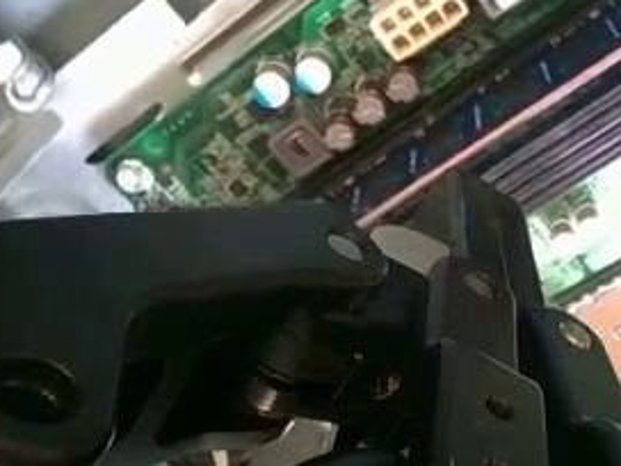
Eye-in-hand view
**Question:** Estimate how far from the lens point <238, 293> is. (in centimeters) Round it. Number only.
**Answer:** 10

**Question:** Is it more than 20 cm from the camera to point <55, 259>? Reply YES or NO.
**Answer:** NO

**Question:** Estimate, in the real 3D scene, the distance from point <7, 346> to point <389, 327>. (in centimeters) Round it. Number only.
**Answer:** 5

